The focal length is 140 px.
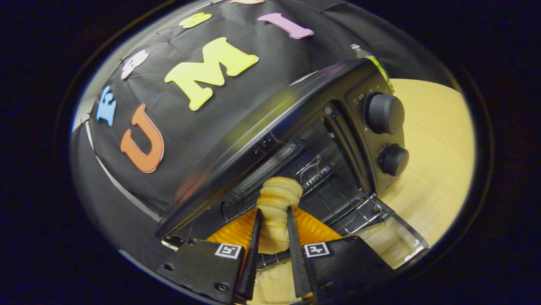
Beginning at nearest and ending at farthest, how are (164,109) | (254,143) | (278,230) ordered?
(254,143) → (278,230) → (164,109)

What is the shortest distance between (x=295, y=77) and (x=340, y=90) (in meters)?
0.511

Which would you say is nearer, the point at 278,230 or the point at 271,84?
the point at 278,230

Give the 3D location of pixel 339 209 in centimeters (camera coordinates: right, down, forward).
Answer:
(8.9, 8.6, 15.6)

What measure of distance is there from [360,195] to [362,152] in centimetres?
8.7

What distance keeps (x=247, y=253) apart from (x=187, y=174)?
562 millimetres

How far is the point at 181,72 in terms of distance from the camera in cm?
37.9

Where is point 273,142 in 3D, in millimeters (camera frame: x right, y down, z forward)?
(-1, -8, 85)

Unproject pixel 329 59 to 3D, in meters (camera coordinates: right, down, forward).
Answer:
(0.272, -0.537, 0.464)

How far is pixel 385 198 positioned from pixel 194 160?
0.599 metres

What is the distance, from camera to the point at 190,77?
0.398 m

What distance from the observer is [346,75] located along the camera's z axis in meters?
0.068

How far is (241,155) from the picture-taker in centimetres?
8.4

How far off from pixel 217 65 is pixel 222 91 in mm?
157

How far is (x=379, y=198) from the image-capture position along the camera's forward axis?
0.445 ft

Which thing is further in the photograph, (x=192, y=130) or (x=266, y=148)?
(x=192, y=130)

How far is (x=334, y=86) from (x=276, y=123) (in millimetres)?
48

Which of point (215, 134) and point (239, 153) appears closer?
point (239, 153)

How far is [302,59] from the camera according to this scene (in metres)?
0.451

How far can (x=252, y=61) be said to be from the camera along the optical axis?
1.401 feet

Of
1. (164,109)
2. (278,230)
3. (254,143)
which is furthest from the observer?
(164,109)

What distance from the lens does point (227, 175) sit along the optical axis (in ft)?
0.289

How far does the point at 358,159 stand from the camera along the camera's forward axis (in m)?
0.105
